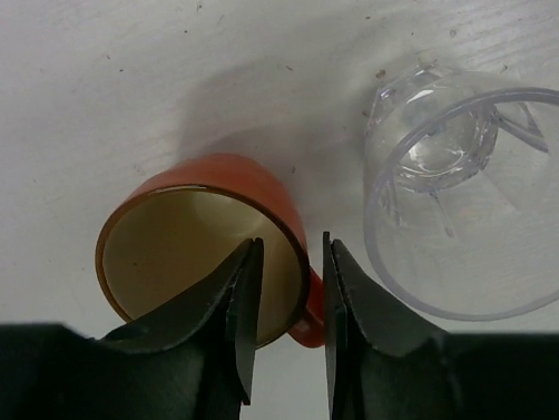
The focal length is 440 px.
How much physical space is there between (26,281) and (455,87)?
0.204 m

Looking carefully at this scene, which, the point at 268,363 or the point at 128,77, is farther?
the point at 268,363

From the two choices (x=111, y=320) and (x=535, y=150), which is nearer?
(x=535, y=150)

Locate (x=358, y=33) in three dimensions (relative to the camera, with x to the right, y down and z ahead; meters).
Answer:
(0.027, -0.060, 0.144)

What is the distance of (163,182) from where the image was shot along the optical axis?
123 millimetres

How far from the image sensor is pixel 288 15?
0.143 meters

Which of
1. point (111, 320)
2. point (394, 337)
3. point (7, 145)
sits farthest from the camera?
point (111, 320)

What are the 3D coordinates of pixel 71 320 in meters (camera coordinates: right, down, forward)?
(-0.100, 0.053, 0.219)

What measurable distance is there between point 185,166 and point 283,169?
47mm

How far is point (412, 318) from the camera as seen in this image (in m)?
0.090

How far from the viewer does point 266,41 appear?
148 mm

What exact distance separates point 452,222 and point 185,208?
0.358ft

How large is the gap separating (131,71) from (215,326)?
10.2 centimetres

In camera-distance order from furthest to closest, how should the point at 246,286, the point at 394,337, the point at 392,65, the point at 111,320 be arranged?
the point at 111,320 > the point at 392,65 > the point at 246,286 > the point at 394,337

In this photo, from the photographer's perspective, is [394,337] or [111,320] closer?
[394,337]

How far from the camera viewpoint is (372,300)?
0.101m

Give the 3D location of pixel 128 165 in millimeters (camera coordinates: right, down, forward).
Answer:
(-59, -18, 176)

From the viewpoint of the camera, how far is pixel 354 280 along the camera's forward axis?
0.116 metres

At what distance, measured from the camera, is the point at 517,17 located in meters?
0.137

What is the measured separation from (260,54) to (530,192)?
0.391ft

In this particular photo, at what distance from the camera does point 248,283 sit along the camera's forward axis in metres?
0.129

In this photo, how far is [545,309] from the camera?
0.649ft

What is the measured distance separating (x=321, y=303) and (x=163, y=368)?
0.293 ft
